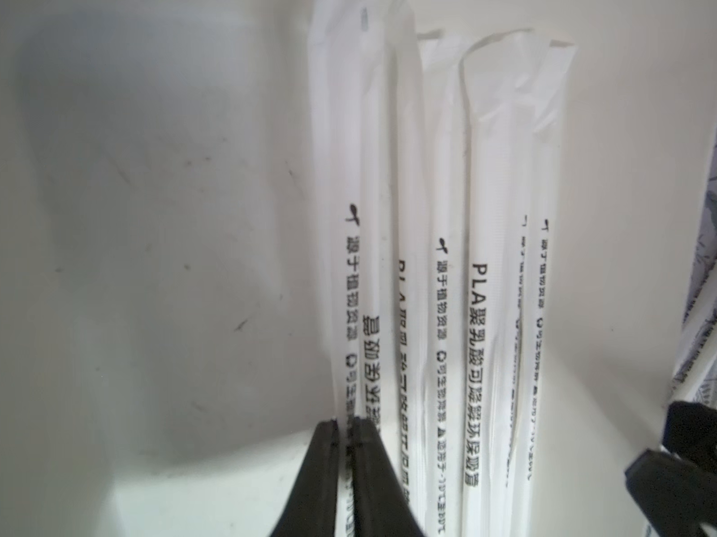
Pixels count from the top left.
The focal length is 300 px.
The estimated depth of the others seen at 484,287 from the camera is 10.1 cm.
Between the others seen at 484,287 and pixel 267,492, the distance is 9.4 cm.
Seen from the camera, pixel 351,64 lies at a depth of 8.1 cm.
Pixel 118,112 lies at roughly 6.8 cm from the camera.
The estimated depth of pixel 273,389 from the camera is 9.0 cm.
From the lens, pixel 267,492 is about 9.6 cm away.
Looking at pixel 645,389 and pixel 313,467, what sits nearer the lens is pixel 313,467.
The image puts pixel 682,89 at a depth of 8.4 cm.
